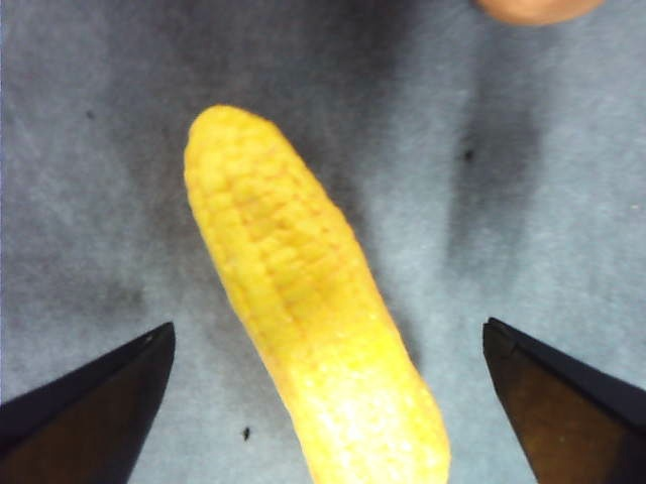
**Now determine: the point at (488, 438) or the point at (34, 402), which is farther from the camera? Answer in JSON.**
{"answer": "point at (488, 438)"}

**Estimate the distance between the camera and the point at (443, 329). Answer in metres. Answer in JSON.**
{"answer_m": 0.172}

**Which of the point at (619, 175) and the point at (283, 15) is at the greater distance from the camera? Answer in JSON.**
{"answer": "point at (619, 175)"}

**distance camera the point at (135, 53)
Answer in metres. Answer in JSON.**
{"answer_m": 0.130}

